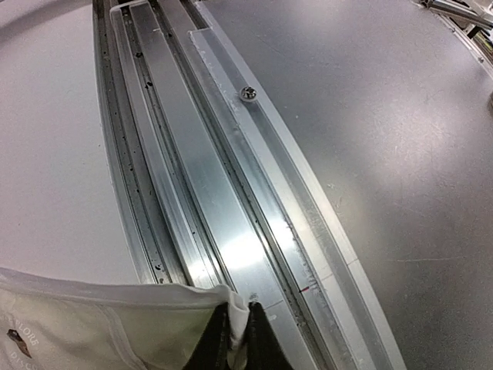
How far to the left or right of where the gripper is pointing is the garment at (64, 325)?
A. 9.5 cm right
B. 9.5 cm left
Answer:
B.
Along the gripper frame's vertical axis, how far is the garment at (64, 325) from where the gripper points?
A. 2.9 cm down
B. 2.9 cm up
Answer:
A.
